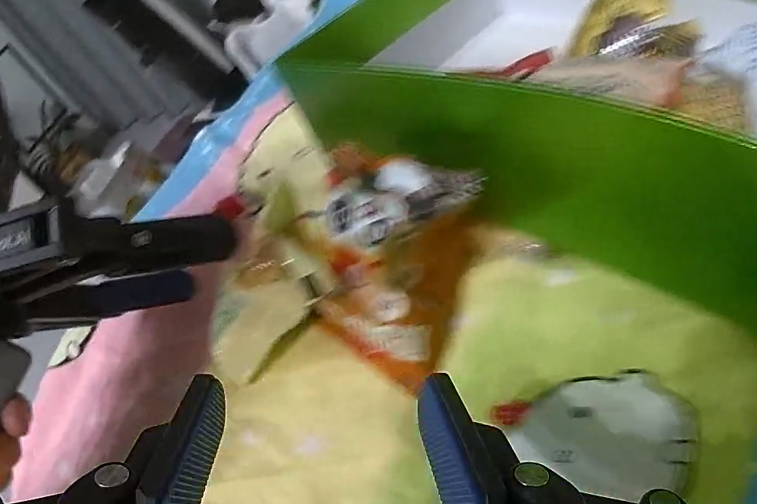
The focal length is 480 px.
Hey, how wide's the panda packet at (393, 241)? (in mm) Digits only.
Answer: 66
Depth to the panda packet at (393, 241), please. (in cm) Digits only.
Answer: 17.1
